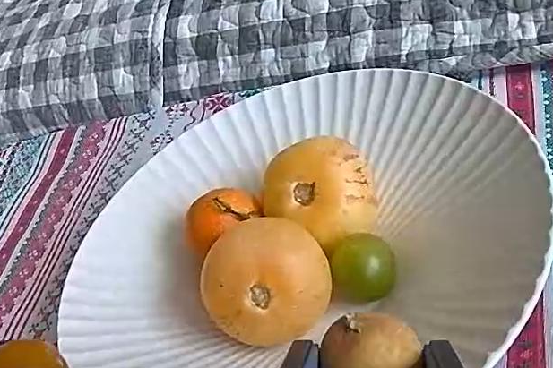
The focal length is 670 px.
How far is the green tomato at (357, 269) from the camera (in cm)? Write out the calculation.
Physical size ≈ 2.6 cm
Edges: (332, 274), (396, 262)
Size in pixels = √((396 − 332)² + (274 − 262)²) = 65 px
Distance = focal length × physical size / size in pixels = 670 × 2.6 / 65 = 26.8 cm
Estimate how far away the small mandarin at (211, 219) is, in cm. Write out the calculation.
Physical size ≈ 3.4 cm
Edges: (186, 239), (248, 192)
Size in pixels = √((248 − 186)² + (239 − 192)²) = 78 px
Distance = focal length × physical size / size in pixels = 670 × 3.4 / 78 = 29.2 cm
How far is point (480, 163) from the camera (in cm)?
27.6
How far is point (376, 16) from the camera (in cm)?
38.1
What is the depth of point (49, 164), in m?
0.437
